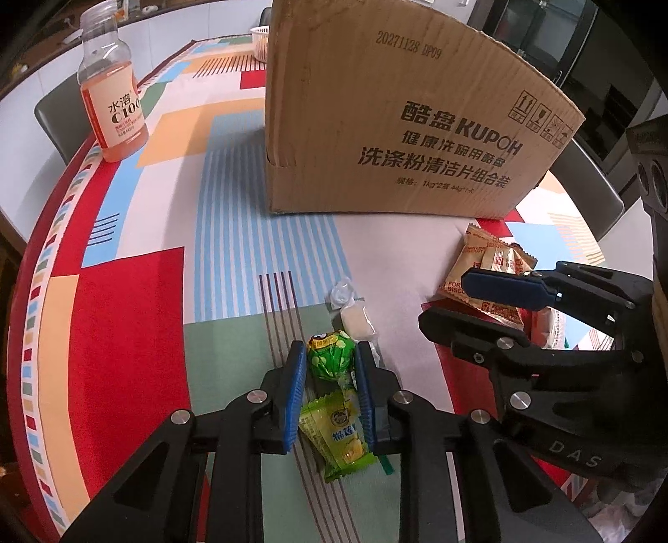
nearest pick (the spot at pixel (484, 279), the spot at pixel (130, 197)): The spot at pixel (484, 279).
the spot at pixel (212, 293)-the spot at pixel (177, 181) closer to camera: The spot at pixel (212, 293).
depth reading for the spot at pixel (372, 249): 0.18 m.
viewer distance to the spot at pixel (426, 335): 0.12 m.
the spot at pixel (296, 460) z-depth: 0.11 m.
